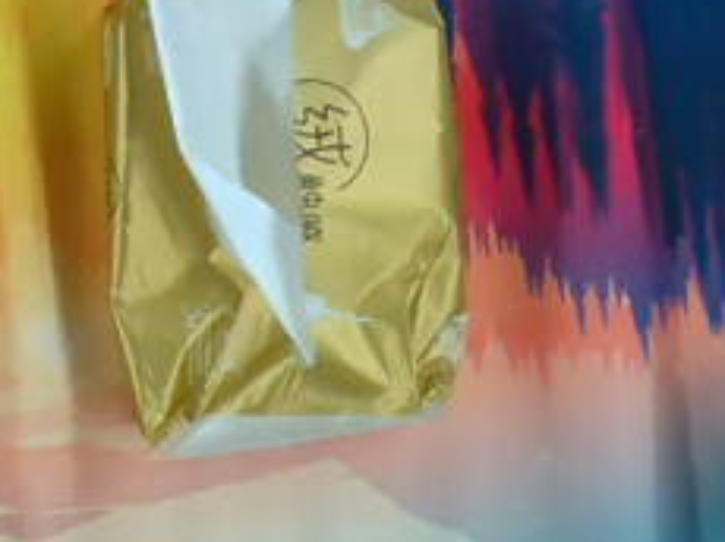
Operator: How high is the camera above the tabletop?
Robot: It's 443 mm up.
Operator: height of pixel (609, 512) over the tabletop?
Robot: It's 0 mm up.
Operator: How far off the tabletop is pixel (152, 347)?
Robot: It's 31 mm up.
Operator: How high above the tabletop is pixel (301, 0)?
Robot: It's 49 mm up.
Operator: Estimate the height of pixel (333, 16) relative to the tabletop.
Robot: It's 48 mm up.
